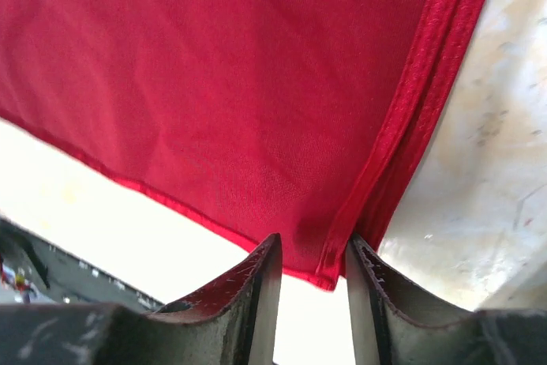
sideways alignment to the red cloth at (252, 108) ... left: 25 millimetres
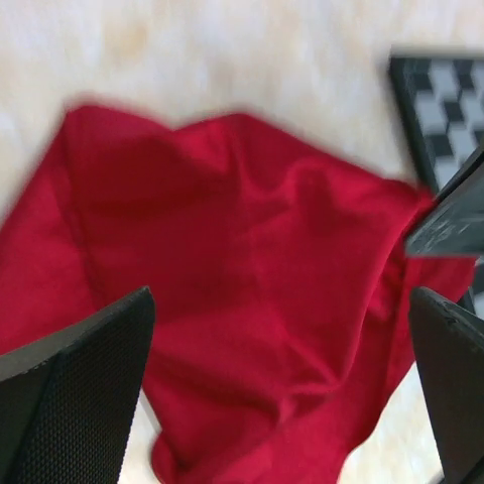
sideways alignment to the red cloth at (210, 212) ... left: 50 millimetres
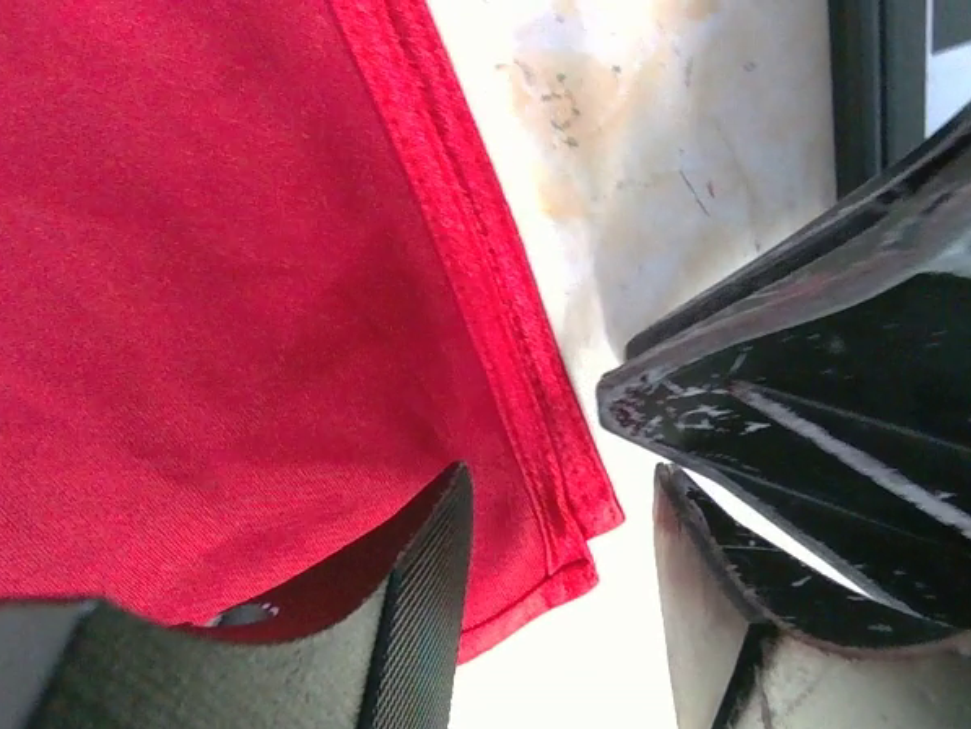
sideways alignment to the red cloth at (204, 318) ... left: 63 millimetres
